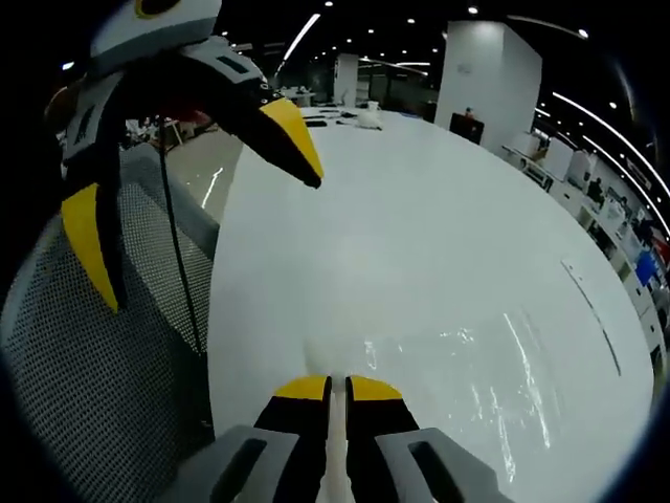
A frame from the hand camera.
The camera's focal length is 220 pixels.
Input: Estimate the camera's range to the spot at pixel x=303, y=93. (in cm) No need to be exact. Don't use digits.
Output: Three hundred seventy-two centimetres.
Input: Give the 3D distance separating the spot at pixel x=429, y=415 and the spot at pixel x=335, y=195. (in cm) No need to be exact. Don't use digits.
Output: Thirty-one centimetres.
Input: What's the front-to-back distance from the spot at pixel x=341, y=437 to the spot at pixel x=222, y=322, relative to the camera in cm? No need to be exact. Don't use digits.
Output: Five centimetres.
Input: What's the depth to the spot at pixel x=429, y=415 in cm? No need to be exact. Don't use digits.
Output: Thirteen centimetres.
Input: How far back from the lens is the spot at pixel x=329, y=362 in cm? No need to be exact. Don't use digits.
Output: Sixteen centimetres.
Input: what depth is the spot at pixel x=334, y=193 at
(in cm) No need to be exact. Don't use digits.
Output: Thirty-four centimetres.
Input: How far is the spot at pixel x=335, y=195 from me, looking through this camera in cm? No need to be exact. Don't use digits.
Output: Thirty-three centimetres.
